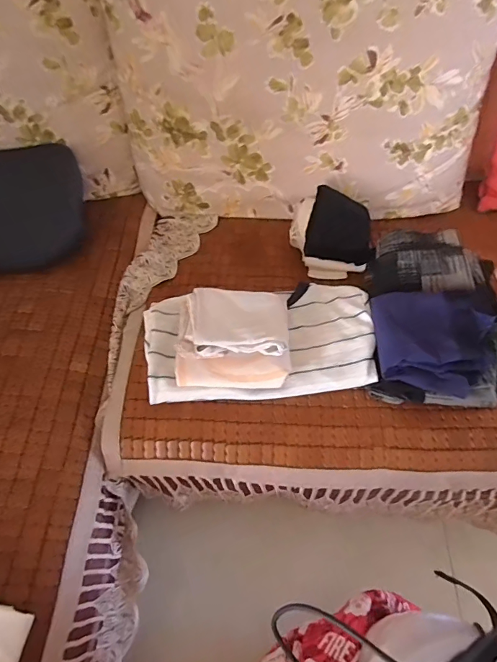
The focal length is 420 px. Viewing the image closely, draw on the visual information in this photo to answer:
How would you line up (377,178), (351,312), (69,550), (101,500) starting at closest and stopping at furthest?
1. (69,550)
2. (101,500)
3. (351,312)
4. (377,178)

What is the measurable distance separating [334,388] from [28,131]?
77.1cm

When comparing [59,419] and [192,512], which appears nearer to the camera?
[59,419]

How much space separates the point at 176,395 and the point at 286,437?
0.566 ft

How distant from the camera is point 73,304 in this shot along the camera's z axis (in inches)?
29.31

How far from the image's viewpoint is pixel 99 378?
0.686 meters

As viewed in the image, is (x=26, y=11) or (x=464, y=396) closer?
(x=464, y=396)

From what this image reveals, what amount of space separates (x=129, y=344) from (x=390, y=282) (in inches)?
17.94

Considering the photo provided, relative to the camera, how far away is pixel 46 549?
54.3cm

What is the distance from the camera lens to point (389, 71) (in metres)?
0.711

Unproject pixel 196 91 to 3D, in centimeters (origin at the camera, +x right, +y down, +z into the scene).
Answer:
(-9.3, -42.5, 74.2)

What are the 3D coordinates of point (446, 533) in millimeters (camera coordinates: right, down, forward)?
(417, 427, 881)

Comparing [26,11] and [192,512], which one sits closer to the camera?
[26,11]

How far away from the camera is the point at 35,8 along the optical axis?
0.696m

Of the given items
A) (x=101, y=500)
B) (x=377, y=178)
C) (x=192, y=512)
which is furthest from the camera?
(x=192, y=512)

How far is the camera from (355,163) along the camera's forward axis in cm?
80.0

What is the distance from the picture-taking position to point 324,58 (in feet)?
2.307

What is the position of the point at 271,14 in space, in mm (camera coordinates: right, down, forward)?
(36, -496, 655)

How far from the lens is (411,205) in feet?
2.825

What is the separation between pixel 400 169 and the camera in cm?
80.7

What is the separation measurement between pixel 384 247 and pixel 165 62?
49.2 cm

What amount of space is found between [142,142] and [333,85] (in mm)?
375

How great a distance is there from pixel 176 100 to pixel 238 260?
307 millimetres
